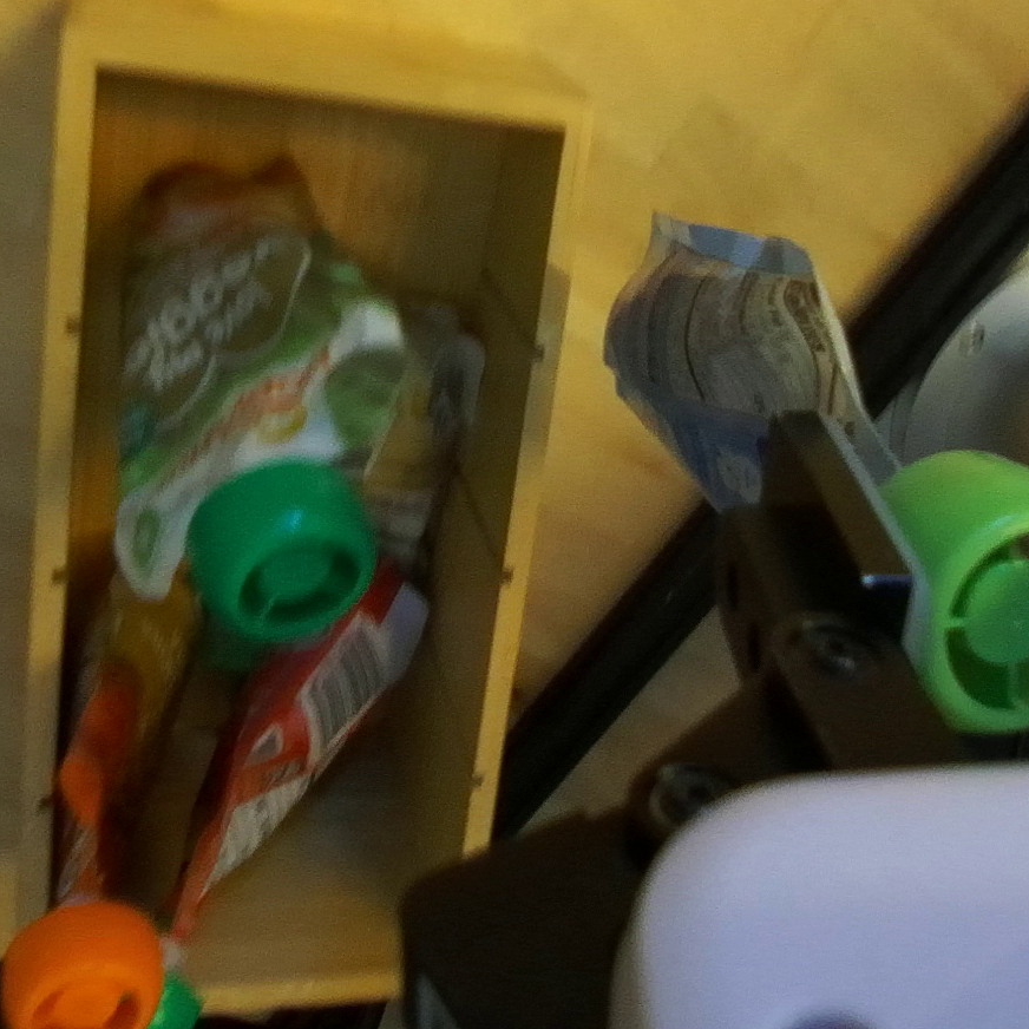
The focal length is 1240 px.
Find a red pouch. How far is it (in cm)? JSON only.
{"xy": [306, 722], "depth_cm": 33.8}
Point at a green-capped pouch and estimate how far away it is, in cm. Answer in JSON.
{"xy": [729, 343], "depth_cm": 21.0}
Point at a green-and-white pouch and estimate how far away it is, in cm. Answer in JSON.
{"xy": [266, 369], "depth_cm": 25.4}
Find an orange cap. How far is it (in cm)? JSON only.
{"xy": [84, 972], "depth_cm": 25.2}
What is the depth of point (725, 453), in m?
0.220
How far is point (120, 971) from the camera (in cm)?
25.5
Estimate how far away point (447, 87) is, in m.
0.297
